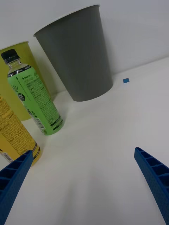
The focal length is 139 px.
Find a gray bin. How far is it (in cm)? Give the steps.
Pixel: (79, 56)
Edges: (64, 16), (103, 93)
Apparent size = sqrt((103 - 64)^2 + (93 - 16)^2) = 86 px
Real size: about 22.8 cm
Depth = focal length * real size / apparent size = 139 * 22.8 / 86 = 36.9 cm
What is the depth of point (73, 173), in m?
0.224
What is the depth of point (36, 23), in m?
0.492
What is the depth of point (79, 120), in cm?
35.7
